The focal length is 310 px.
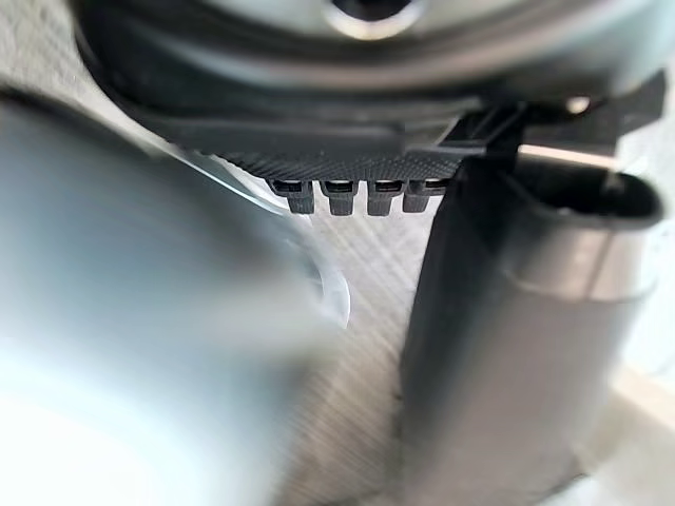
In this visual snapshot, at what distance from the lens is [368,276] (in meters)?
0.762

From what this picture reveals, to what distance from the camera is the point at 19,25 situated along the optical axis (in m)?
0.438

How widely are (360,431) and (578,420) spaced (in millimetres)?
1025

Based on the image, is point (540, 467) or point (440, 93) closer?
point (440, 93)

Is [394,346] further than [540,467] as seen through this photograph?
Yes

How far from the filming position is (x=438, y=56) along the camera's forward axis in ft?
0.132

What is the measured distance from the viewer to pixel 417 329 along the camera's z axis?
0.258ft

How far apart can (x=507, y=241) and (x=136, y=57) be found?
6.0 centimetres

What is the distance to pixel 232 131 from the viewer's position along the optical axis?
0.170 feet

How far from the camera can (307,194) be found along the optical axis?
0.119 m

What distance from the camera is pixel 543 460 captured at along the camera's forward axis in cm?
7.2

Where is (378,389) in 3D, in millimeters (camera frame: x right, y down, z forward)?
(80, 359, 920)

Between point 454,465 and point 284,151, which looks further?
point 454,465

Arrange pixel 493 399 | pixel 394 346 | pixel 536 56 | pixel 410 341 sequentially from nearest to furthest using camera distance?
pixel 536 56 → pixel 493 399 → pixel 410 341 → pixel 394 346

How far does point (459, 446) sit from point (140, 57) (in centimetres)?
9.8

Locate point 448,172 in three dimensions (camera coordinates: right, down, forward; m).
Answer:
(0.021, -0.021, 0.068)

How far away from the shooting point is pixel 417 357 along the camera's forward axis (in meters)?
0.079

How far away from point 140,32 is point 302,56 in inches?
0.87

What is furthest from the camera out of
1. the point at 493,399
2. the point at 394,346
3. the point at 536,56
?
the point at 394,346

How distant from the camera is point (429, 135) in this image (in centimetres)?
5.2

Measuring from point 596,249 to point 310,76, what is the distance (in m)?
0.045

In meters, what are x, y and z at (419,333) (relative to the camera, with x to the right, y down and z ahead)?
(0.017, 0.016, 0.077)

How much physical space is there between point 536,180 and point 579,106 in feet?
0.037
